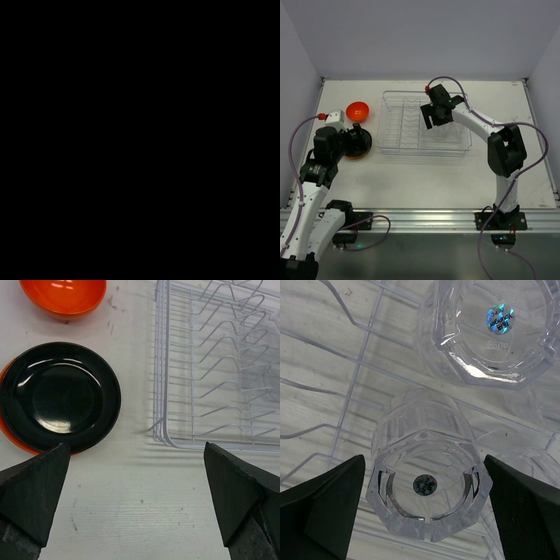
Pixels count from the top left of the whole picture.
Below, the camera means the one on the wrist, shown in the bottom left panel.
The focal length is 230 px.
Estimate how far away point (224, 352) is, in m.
0.42
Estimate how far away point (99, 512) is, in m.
0.32
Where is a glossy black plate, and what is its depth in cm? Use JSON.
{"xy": [58, 398], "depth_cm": 30.5}
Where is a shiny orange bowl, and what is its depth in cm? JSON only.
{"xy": [62, 295], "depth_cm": 33.4}
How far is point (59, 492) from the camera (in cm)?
13.2
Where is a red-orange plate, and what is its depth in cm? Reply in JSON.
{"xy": [2, 427], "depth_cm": 27.1}
